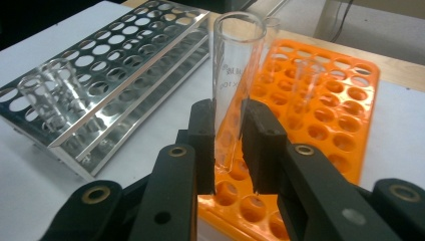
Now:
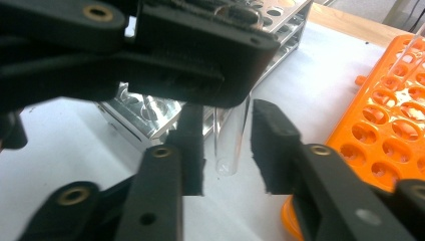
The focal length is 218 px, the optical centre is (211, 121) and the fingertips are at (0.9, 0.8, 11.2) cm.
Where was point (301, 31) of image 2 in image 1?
[208, 42]
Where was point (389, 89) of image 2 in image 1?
[264, 84]
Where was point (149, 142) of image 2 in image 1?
[49, 150]
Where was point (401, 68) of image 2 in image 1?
[276, 66]
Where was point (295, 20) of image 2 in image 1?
[199, 33]
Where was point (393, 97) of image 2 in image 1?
[266, 90]
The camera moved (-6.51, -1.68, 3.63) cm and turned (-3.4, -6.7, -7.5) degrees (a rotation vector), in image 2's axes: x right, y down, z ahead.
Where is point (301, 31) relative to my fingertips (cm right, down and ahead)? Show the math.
Same point in image 1: (208, 42)
Lens distortion: small
With the camera's turn undone = (208, 42) rotated by (3.4, 6.7, 7.5) degrees = (245, 28)
Disparity in x = 245 - 301 = -56 px
Pixels from centre = 245 - 211 = 34 px
Depth = (focal length · move right - pixels from centre · move ahead) / disparity = (218 · (-6.51) - 34 · 3.63) / (-56) = (-1419.18 - 123.42) / (-56) = -1542.6 / (-56) = 27.5 cm
Right of the camera = (x - centre x) · depth / focal length = (301 - 211) · 27.5 / 218 = 11.4 cm
Down from the camera = (y - centre y) · depth / focal length = (31 - 121) · 27.5 / 218 = -11.4 cm
From the fingertips = (right, down, depth) - fingertips = (11.4, -11.4, 27.5) - (0.9, 0.8, 11.2) = (10.5, -12.2, 16.3) cm
Between the fingers? no
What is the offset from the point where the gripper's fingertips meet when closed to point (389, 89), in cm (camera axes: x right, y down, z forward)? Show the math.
Same point in image 1: (264, 84)
Lens distortion: small
With the camera's turn undone = (264, 84) rotated by (3.4, 6.7, 7.5) degrees = (298, 78)
Disparity in x = 298 - 389 = -91 px
Pixels from centre = 298 - 211 = 87 px
Depth = (focal length · move right - pixels from centre · move ahead) / disparity = (218 · (-6.51) - 87 · 3.63) / (-91) = (-1419.18 - 315.81) / (-91) = -1734.99 / (-91) = 19.1 cm
Right of the camera = (x - centre x) · depth / focal length = (389 - 211) · 19.1 / 218 = 15.6 cm
Down from the camera = (y - centre y) · depth / focal length = (89 - 121) · 19.1 / 218 = -2.8 cm
From the fingertips = (right, down, depth) - fingertips = (15.6, -2.8, 19.1) - (0.9, 0.8, 11.2) = (14.7, -3.6, 7.9) cm
Between the fingers? no
